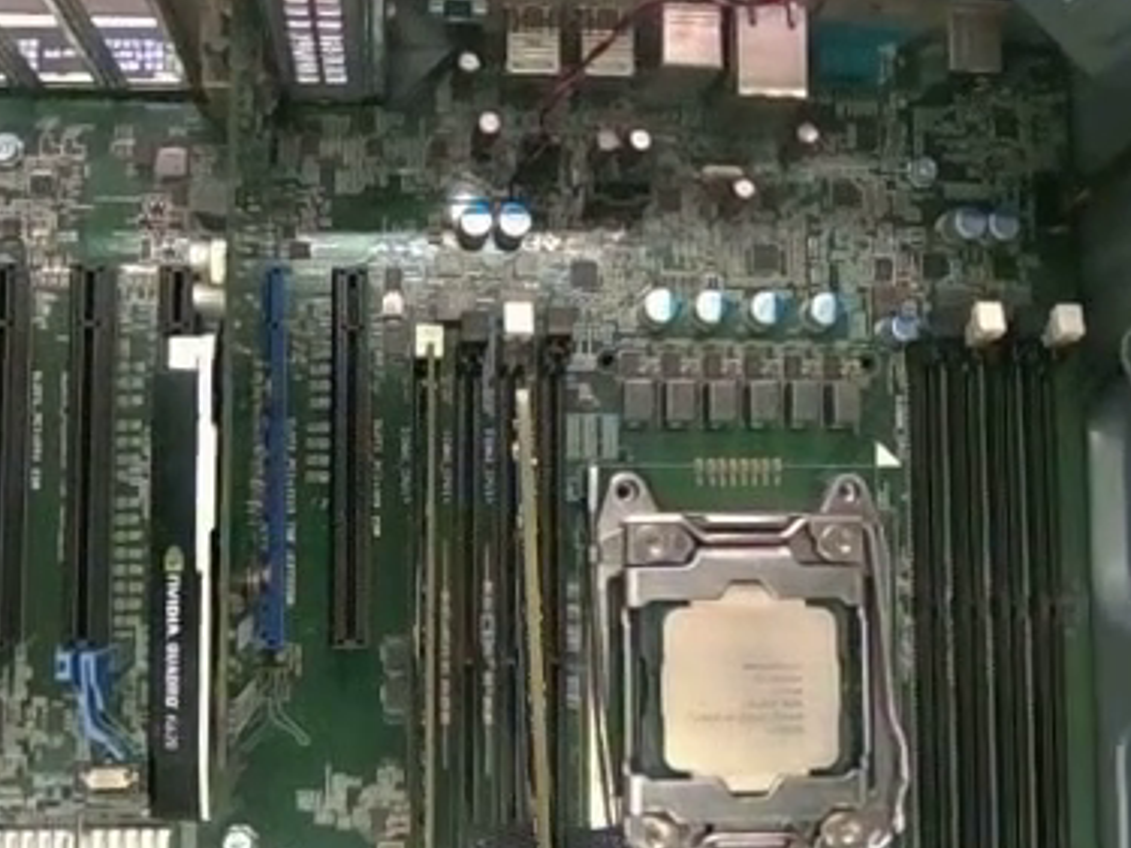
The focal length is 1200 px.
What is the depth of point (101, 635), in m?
0.28
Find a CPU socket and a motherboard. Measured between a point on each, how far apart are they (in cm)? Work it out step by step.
CPU socket: pixel (749, 737), depth ≈ 28.3 cm
Motherboard: pixel (312, 499), depth ≈ 28.7 cm
Offset in the image plane ≈ 11.9 cm
Depth offset = 28.7 - 28.3 = 0.4 cm
Straight-line distance = sqrt(offset in the image plane^2 + depth offset^2) = sqrt(11.9^2 + 0.4^2) = 11.9 cm
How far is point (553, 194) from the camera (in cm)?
29.8
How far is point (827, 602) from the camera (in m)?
0.29
